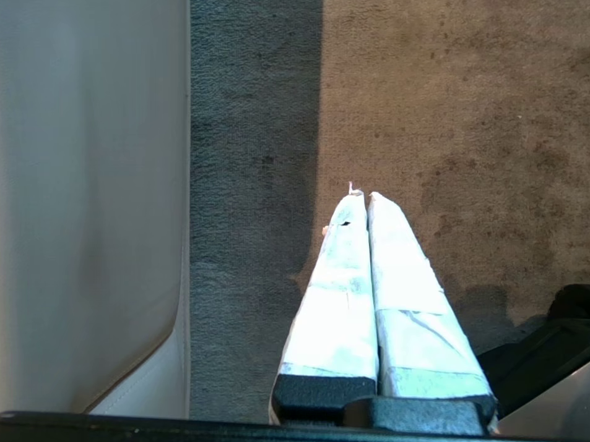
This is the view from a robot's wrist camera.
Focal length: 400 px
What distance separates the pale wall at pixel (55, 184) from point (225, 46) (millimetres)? 427
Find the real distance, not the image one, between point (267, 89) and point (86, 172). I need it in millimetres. 381
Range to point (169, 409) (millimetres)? 401
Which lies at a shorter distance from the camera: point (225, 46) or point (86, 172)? point (86, 172)
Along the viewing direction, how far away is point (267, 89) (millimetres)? 568
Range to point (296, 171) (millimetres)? 575
